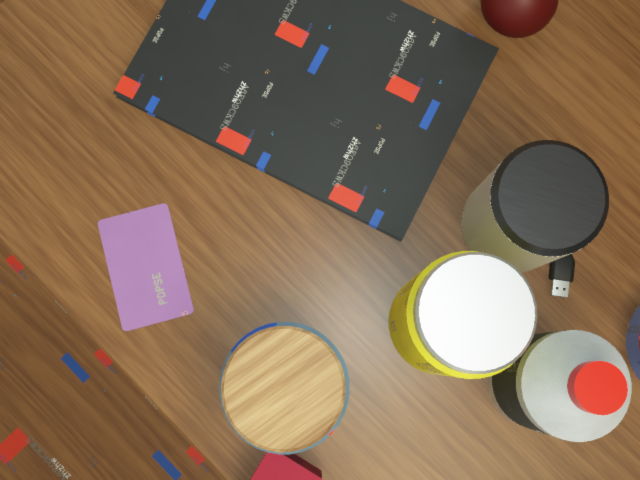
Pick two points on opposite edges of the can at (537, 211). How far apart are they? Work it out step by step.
Real span ≈ 7.0 cm
Endpoints: (495, 169), (576, 250)
Apparent span = √((576 − 495)² + (250 − 169)²) = 115 px
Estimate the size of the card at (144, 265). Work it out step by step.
Real span ≈ 8.5 cm
Endpoints: (131, 212), (158, 322)
Apparent span = √((158 − 131)² + (322 − 212)²) = 113 px
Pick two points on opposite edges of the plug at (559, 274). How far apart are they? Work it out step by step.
Real span ≈ 1.7 cm
Endpoints: (549, 274), (573, 276)
Apparent span = √((573 − 549)² + (276 − 274)²) = 24 px
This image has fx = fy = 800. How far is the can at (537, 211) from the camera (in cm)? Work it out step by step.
Distance from the camera = focal length × real span / apparent span = 800 × 7.0 / 115 = 48.7 cm
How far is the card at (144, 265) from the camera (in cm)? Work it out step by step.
Distance from the camera = focal length × real span / apparent span = 800 × 8.5 / 113 = 60.2 cm
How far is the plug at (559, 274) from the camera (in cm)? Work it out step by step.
Distance from the camera = focal length × real span / apparent span = 800 × 1.7 / 24 = 56.7 cm
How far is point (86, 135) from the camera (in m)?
0.610
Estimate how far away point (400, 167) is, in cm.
59.8
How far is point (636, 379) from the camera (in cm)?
58.6
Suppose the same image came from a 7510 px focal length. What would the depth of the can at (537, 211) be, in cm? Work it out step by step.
Distance from the camera = focal length × real span / apparent span = 7510 × 7.0 / 115 = 457.1 cm
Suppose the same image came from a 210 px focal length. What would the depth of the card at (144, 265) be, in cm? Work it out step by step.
Distance from the camera = focal length × real span / apparent span = 210 × 8.5 / 113 = 15.8 cm
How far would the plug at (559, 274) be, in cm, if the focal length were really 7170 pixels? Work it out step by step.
Distance from the camera = focal length × real span / apparent span = 7170 × 1.7 / 24 = 507.9 cm
